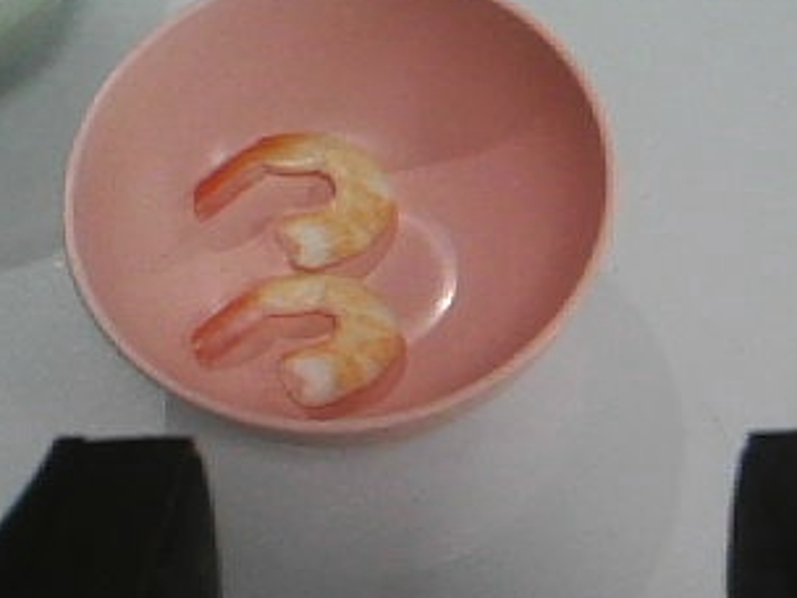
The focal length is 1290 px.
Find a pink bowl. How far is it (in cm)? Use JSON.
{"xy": [394, 56], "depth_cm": 36.7}
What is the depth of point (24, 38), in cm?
37.2
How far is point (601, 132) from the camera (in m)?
0.32
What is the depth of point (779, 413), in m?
0.34
